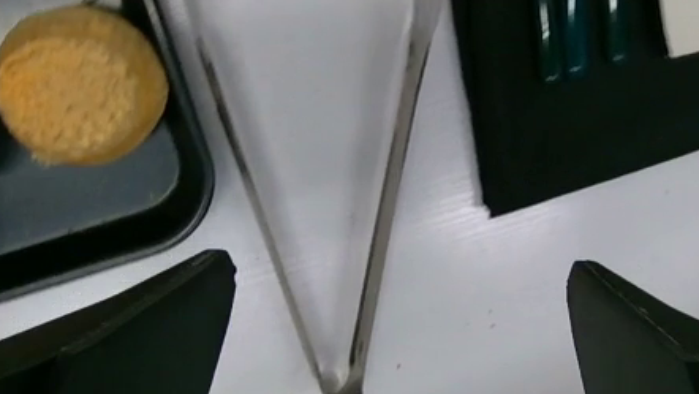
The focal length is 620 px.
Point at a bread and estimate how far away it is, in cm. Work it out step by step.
Position in the image: (78, 84)
Endpoints: (9, 128), (148, 41)
Apparent size = √((148 - 9)² + (128 - 41)²) = 164 px
True size ≈ 6.5 cm
Distance from the camera = focal length × true size / apparent size = 620 × 6.5 / 164 = 24.6 cm
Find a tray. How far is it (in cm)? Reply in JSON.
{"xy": [193, 185], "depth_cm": 29.8}
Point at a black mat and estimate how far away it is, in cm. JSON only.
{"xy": [581, 130], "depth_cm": 36.3}
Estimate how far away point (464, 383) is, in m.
0.403
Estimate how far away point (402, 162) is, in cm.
34.3
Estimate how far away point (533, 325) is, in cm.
40.7
